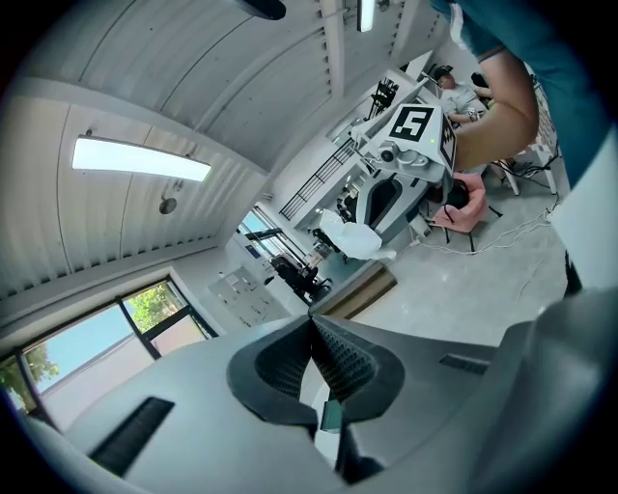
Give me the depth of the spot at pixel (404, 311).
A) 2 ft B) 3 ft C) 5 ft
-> C) 5 ft
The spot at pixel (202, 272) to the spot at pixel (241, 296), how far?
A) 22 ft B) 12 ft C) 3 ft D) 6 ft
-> C) 3 ft
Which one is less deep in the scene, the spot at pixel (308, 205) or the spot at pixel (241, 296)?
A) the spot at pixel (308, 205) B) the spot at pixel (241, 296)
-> B) the spot at pixel (241, 296)
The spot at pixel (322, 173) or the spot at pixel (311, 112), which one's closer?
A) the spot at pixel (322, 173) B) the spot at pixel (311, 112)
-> B) the spot at pixel (311, 112)
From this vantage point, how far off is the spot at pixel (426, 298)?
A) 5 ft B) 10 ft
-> A) 5 ft
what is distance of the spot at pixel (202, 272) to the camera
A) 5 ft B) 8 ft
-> B) 8 ft
